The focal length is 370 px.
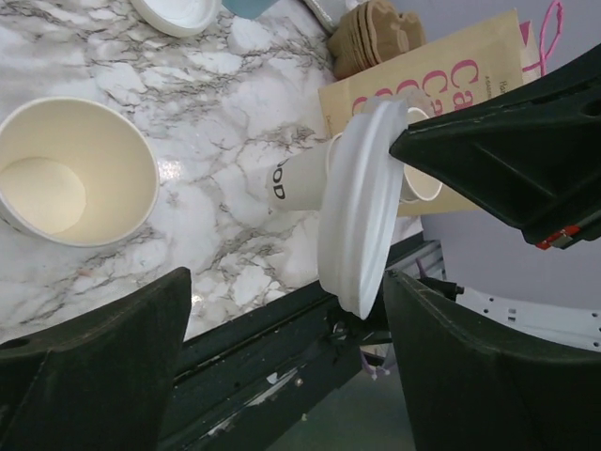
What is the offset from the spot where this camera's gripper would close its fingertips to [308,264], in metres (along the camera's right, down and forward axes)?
(0.014, 0.029, 0.360)

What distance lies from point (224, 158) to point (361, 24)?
28.4cm

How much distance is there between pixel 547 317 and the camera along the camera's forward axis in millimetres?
432

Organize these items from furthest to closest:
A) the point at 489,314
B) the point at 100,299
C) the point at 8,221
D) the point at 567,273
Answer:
1. the point at 567,273
2. the point at 489,314
3. the point at 100,299
4. the point at 8,221

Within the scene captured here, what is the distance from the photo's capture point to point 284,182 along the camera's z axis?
0.437 m

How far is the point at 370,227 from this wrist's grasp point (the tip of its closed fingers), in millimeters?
44

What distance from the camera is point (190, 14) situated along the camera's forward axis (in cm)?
36.4

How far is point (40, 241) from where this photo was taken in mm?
286

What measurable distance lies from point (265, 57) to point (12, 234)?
352mm

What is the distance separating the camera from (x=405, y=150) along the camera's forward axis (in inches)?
7.04

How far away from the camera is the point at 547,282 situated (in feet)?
2.244

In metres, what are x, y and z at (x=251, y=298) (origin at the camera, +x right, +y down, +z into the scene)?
(-0.061, 0.080, 0.432)

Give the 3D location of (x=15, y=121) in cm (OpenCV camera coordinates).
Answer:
(-15.5, -5.8, 19.6)

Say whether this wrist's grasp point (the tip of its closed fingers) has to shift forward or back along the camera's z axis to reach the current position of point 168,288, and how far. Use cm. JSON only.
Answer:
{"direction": "back", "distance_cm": 2.4}

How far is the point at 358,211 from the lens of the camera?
6.42 inches

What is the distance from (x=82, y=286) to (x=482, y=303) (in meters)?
0.444

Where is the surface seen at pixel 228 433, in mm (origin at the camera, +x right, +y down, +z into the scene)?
(-80, 218, 391)

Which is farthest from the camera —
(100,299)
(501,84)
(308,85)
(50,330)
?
(308,85)

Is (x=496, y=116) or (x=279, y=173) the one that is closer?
(x=496, y=116)

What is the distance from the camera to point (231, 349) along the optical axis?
41.5 centimetres

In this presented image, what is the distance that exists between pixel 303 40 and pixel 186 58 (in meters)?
0.216

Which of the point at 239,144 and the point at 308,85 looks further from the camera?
the point at 308,85

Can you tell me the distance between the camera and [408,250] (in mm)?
730

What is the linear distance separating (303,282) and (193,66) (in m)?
0.295

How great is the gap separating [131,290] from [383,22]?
0.512 metres

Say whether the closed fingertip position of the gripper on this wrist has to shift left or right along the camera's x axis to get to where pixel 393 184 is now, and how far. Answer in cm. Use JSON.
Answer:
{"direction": "right", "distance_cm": 5.2}

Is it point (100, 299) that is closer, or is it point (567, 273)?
point (100, 299)
